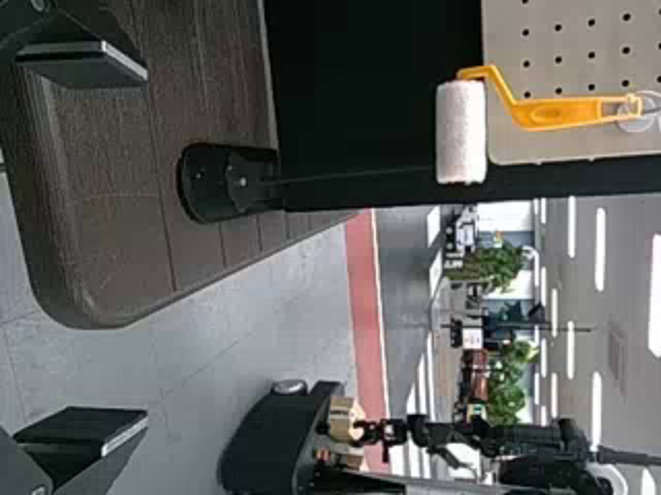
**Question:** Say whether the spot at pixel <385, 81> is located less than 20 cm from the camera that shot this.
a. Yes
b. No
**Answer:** b.

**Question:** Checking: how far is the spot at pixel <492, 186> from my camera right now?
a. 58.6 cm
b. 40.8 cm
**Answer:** b.

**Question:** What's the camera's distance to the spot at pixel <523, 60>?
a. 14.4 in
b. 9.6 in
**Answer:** a.

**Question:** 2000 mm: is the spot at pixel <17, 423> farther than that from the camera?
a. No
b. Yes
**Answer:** a.

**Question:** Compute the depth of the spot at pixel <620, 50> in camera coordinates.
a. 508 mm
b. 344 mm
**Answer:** b.

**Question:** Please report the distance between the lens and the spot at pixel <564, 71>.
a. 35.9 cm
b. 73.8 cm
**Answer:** a.

